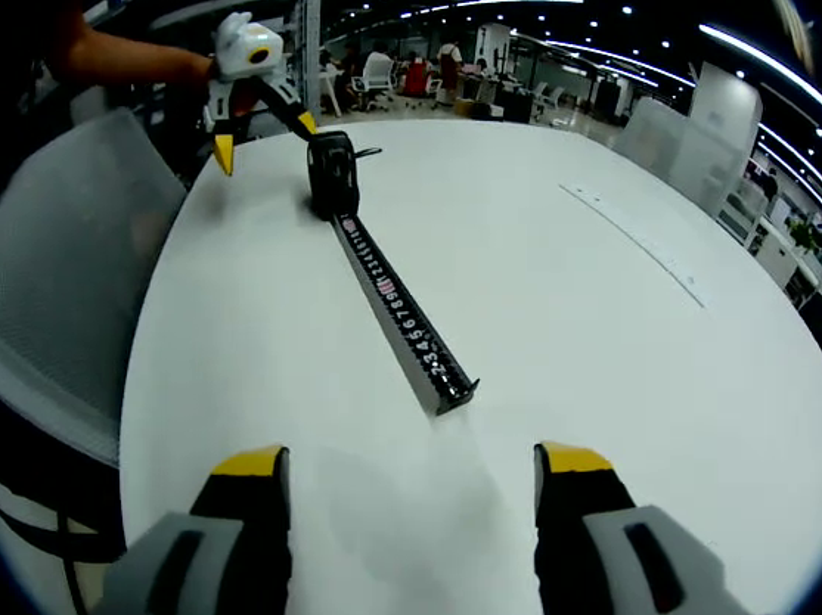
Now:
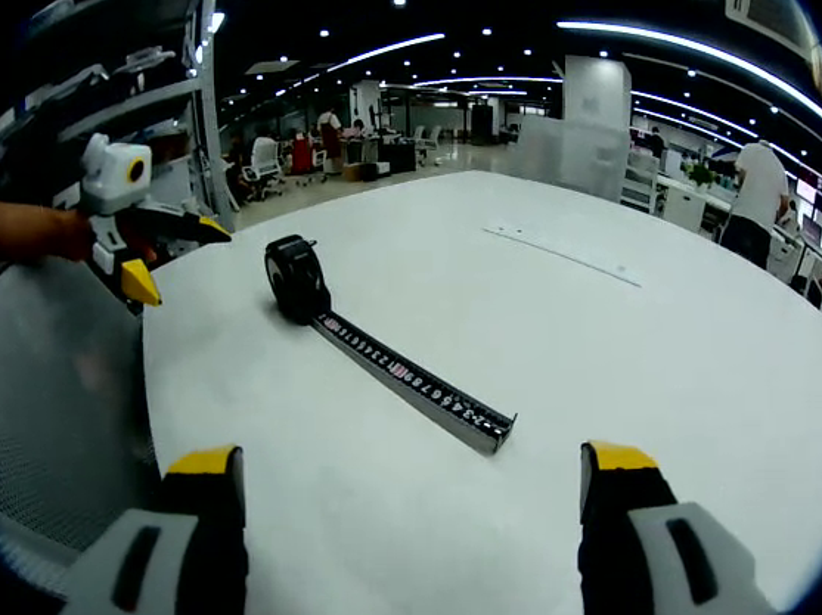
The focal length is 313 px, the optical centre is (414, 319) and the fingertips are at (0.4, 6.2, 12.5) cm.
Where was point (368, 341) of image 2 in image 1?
[372, 249]
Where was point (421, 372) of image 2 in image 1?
[405, 295]
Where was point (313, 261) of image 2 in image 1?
[347, 159]
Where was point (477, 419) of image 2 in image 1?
[436, 368]
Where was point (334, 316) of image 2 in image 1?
[355, 219]
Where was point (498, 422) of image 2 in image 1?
[456, 381]
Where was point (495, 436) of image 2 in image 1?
[445, 396]
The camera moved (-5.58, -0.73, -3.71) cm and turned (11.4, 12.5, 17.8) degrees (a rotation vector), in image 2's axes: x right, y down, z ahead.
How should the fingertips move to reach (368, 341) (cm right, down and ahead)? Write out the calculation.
In image 1: (372, 249)
Lens distortion: small
With the camera's turn undone = (372, 249) rotated by (-11.4, -12.5, -17.8) degrees = (291, 337)
Shift in x = 291 - 368 = -77 px
Pixels from centre = 291 - 414 = -123 px
Depth = (focal length * move right - pixels from centre * move ahead) / shift = (313 * (-5.58) - (-123) * (-3.71)) / (-77) = (-1746.54 - 456.33) / (-77) = -2202.87 / (-77) = 28.6 cm
Right of the camera = (x - centre x) * depth / focal length = (368 - 414) * 28.6 / 313 = -4.2 cm
Down from the camera = (y - centre y) * depth / focal length = (341 - 319) * 28.6 / 313 = 2.0 cm
From the fingertips = (right, down, depth) - fingertips = (-4.2, 2.0, 28.6) - (0.4, 6.2, 12.5) = (-4.6, -4.2, 16.1) cm
Between the fingers? no
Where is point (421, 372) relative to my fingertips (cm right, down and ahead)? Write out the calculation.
In image 1: (405, 295)
Lens distortion: small
With the camera's turn undone = (405, 295) rotated by (-11.4, -12.5, -17.8) degrees = (338, 372)
Shift in x = 338 - 421 = -83 px
Pixels from centre = 338 - 414 = -76 px
Depth = (focal length * move right - pixels from centre * move ahead) / shift = (313 * (-5.58) - (-76) * (-3.71)) / (-83) = (-1746.54 - 281.96) / (-83) = -2028.5 / (-83) = 24.4 cm
Right of the camera = (x - centre x) * depth / focal length = (421 - 414) * 24.4 / 313 = 0.5 cm
Down from the camera = (y - centre y) * depth / focal length = (372 - 319) * 24.4 / 313 = 4.1 cm
From the fingertips = (right, down, depth) - fingertips = (0.5, 4.1, 24.4) - (0.4, 6.2, 12.5) = (0.1, -2.1, 11.9) cm
Between the fingers? no
